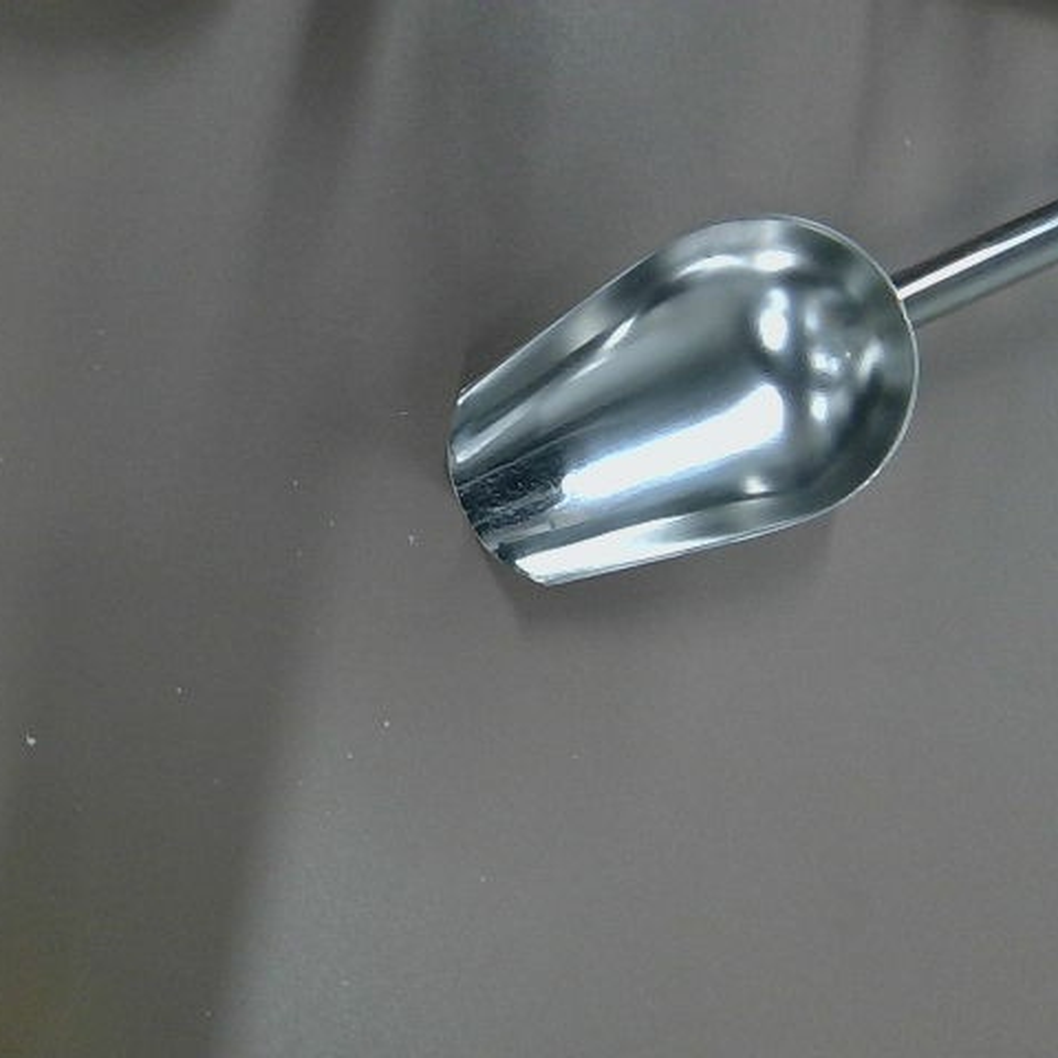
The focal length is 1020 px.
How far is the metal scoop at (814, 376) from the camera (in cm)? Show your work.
Real size ~ 9.1 cm
Edges: (769, 216), (849, 496)
Apparent size = sqrt((849 - 769)**2 + (496 - 216)**2) = 291 px
Distance from the camera = focal length * real size / apparent size = 1020 * 9.1 / 291 = 31.9 cm
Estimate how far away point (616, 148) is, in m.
0.355
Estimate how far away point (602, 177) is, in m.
0.354
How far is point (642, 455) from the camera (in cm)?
33.4
